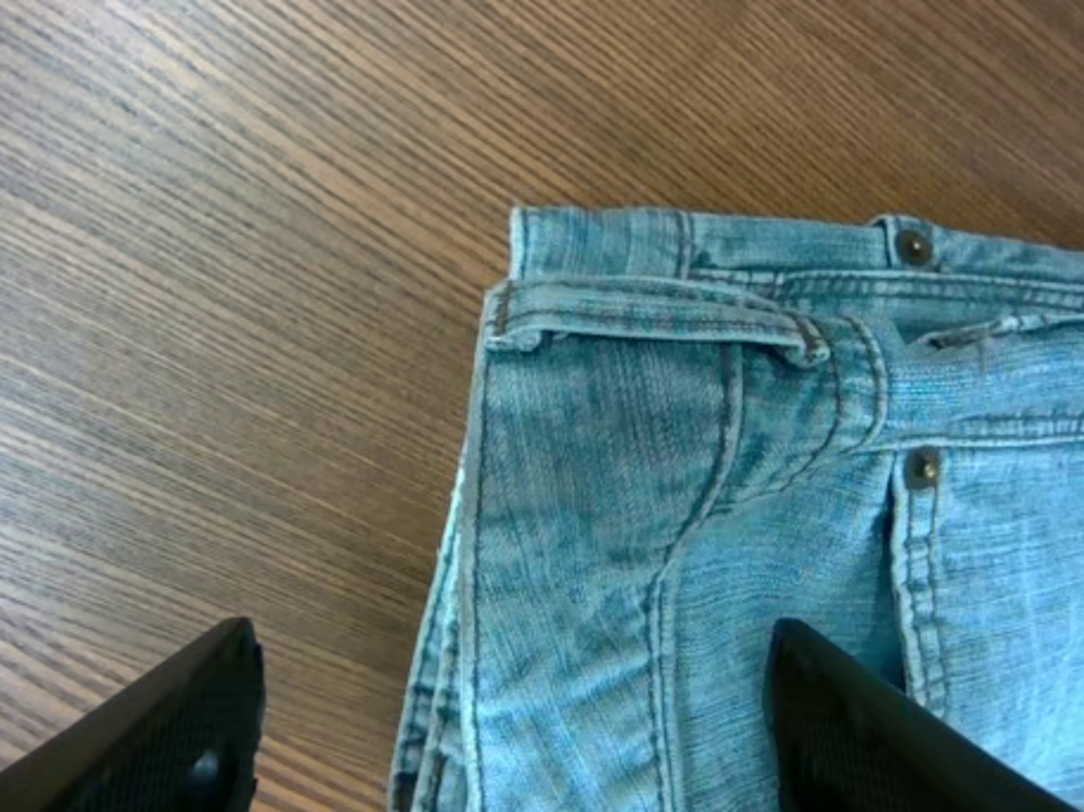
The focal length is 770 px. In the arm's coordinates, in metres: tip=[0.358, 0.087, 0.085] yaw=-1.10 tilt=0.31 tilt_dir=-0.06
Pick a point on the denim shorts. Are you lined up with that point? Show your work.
Denim shorts: at (902, 430)
Spot straight below the gripper: (454, 448)
Gap right in the picture ≈ 0.110 m
Gap up in the picture ≈ 0.005 m
Picture right, in the arm's axes = (cos(yaw), sin(yaw)) = (cos(-1.10), sin(-1.10)) = (0.454, -0.891)
Picture up, in the arm's axes = (-sin(yaw), cos(yaw)) = (0.891, 0.454)
Move = gap right · picture right + gap up · picture up = 0.110 · (0.454, -0.891) + 0.005 · (0.891, 0.454) = (0.054, -0.096) m
Target = tip + move = (0.358, 0.087) + (0.054, -0.096) = (0.412, -0.009) m
Distance to move = √(0.054² + (-0.096)²) = 0.110 m
Lined up (within 0.02 m)? 0.110 ≥ 0.02, so no
